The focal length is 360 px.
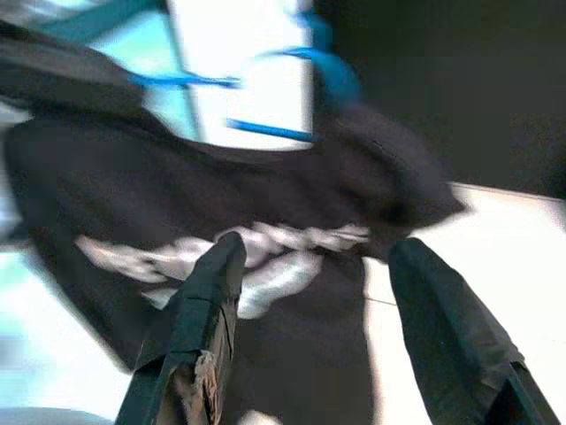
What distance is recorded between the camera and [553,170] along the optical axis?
0.93m

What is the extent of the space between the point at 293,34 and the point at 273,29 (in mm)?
47

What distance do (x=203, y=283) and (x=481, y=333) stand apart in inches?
2.21

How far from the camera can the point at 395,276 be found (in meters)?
0.10

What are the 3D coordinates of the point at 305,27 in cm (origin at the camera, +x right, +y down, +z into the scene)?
(4.9, -39.5, 78.9)

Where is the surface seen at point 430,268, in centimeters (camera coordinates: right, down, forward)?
(3.4, 1.5, 8.2)

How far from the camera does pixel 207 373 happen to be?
0.216 feet

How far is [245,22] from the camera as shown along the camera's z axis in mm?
822

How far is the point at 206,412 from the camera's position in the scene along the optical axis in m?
0.07

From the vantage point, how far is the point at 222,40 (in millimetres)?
865

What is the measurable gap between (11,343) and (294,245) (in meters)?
0.89

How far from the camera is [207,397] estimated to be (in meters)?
0.07

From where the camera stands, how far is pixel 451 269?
0.09 meters

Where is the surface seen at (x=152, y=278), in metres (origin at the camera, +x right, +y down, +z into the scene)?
(-0.113, 0.063, 0.307)

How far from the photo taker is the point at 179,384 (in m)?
0.06

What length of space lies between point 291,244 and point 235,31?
715mm
